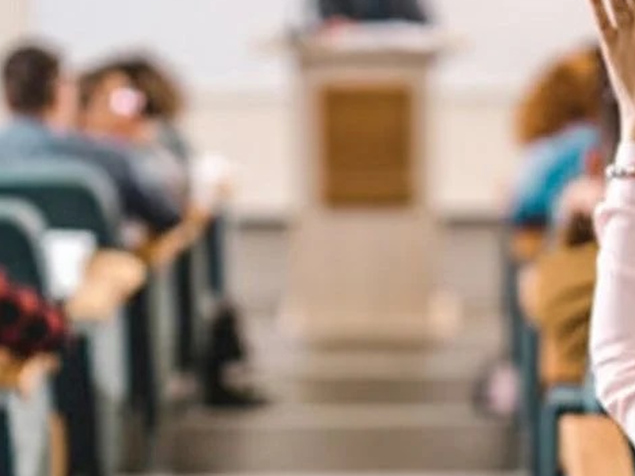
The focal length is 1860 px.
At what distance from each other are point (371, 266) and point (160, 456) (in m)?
1.57

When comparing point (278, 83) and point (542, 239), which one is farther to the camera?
point (278, 83)

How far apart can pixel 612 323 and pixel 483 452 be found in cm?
309

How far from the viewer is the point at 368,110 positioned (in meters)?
5.96

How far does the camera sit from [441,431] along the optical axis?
4.90 m

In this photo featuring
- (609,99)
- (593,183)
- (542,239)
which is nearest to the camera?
(609,99)

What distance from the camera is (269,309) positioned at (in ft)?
22.1

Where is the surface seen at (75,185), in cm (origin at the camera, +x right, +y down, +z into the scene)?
(-50, -11, 388)

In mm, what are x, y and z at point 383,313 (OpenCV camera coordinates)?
(217, 250, 6109)

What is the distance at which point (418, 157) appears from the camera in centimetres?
599

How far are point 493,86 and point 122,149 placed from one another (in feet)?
13.6

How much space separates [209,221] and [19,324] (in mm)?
2747

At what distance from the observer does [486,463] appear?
457 centimetres

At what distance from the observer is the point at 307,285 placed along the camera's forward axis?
6.11 meters

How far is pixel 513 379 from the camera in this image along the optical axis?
498 centimetres

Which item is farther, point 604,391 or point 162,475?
point 162,475

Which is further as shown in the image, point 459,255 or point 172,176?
point 459,255

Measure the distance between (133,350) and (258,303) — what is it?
2397mm

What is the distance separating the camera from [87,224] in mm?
3932

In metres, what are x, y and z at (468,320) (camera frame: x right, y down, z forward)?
(0.52, 0.29, 6.41)

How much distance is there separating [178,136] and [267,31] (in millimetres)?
2848

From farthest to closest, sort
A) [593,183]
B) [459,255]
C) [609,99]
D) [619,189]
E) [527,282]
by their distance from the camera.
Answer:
[459,255], [527,282], [593,183], [609,99], [619,189]

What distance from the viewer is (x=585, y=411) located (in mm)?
2792
